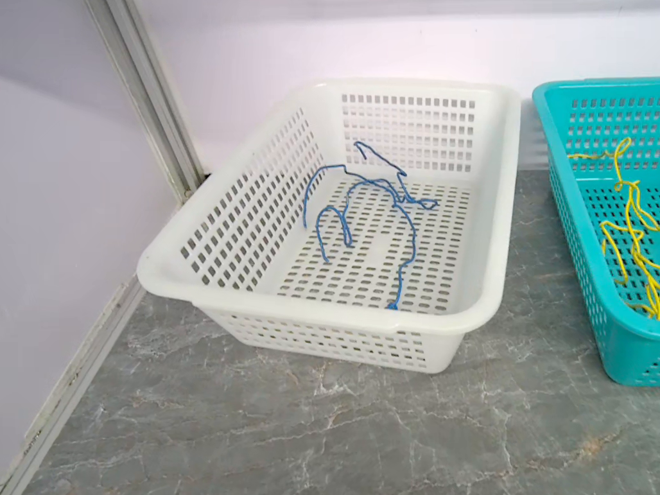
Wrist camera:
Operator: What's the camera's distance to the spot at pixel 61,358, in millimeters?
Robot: Somewhere near 480 millimeters.
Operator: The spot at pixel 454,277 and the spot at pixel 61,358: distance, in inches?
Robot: That's roughly 15.5 inches.
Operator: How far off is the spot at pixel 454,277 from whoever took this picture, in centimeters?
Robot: It's roughly 41.3 centimeters from the lens.
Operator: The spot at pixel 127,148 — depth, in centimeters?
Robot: 58.7 centimeters, roughly.
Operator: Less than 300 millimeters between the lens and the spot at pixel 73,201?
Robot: no
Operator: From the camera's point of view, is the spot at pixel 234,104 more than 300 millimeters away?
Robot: yes
